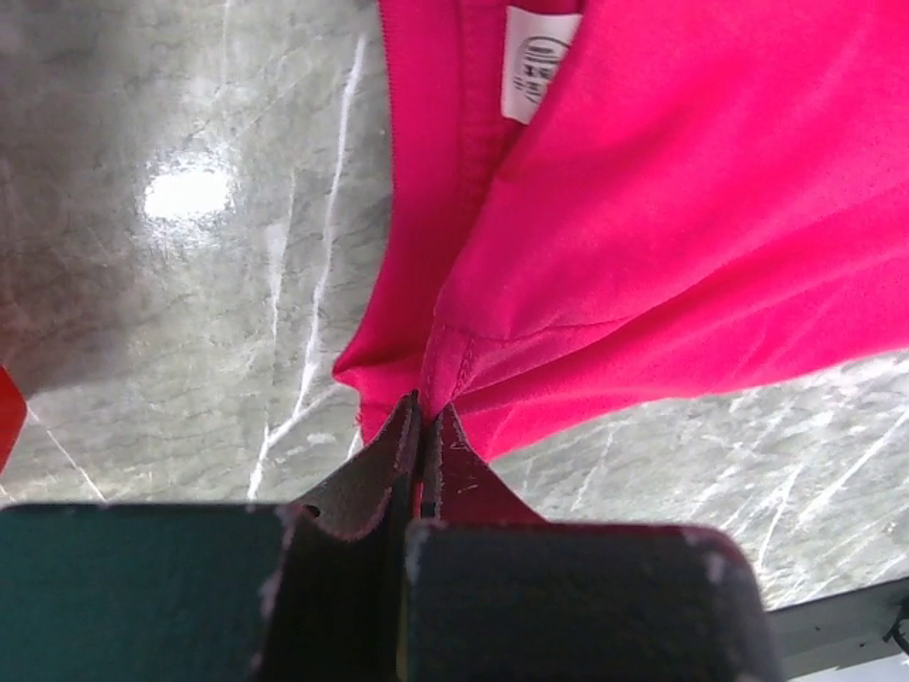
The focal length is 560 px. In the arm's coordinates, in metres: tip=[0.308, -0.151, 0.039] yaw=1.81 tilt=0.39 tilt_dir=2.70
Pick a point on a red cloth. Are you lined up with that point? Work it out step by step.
Red cloth: at (689, 230)
Spot straight below the gripper: (414, 361)
Gap right in the image ≈ 0.081 m
Gap up in the image ≈ 0.037 m
Image right, in the arm's axes = (cos(yaw), sin(yaw)) = (cos(1.81), sin(1.81)) = (-0.237, 0.972)
Image up, in the arm's axes = (-sin(yaw), cos(yaw)) = (-0.972, -0.237)
Move = gap right × image right + gap up × image up = 0.081 × (-0.237, 0.972) + 0.037 × (-0.972, -0.237) = (-0.055, 0.070) m
New position = tip + move = (0.308, -0.151) + (-0.055, 0.070) = (0.253, -0.081) m
Distance to move = √((-0.055)² + 0.070²) = 0.089 m
Lined up (within 0.02 m)? 0.089 ≥ 0.02, so no
